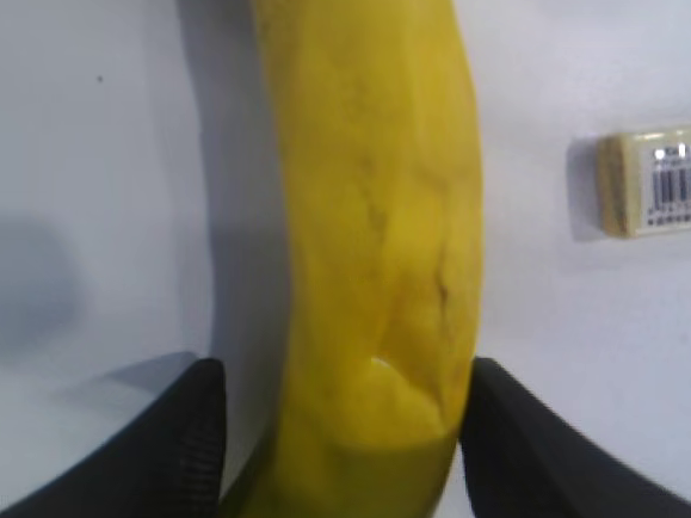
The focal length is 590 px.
Checking: how far is the point at (308,247) from my camera right now (cm)? A rough figure will do. Format: JSON Answer: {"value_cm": 9}
How do the point at (121,148) and the point at (523,504) compare, which is closer to the camera? Format: JSON Answer: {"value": "point at (523,504)"}
Could you estimate how far the point at (227,147) is from the camera (cm)? A rough figure will do. Format: JSON Answer: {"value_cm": 12}
Tell me the distance from the viewpoint to the point at (129,242). In cm, please. A rough figure will do. Format: JSON Answer: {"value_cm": 12}
What distance separates the point at (121,148) from the point at (189,29) (cm)? A rough figure will do. Format: JSON Answer: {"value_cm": 3}
How far is the point at (507,223) from where the picture was taken (cm)? A rough figure will do. Format: JSON Answer: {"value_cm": 13}
Please give distance of the point at (507,223) from the point at (129,242). In cm, please. A rough figure will do. Format: JSON Answer: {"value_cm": 8}
